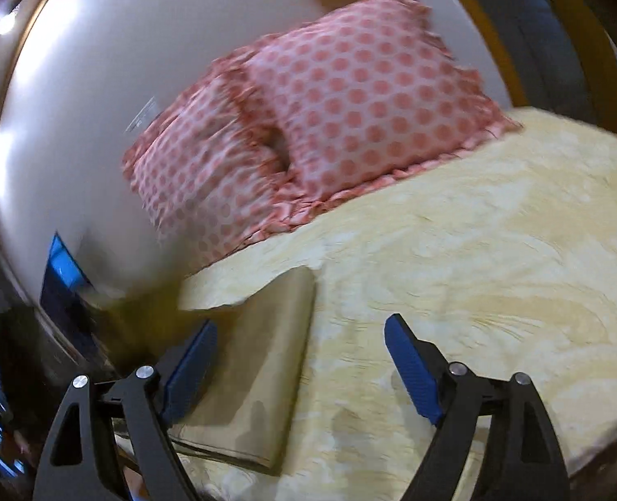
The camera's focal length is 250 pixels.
Guess how far the surface at (368, 256) is from the lens. In cm, please. 25.8
Need depth of the surface at (229, 213) from the camera. In cm, please. 53.3
What depth would a depth sensor at the camera report for the surface at (145, 160)? In cm, please. 57.7
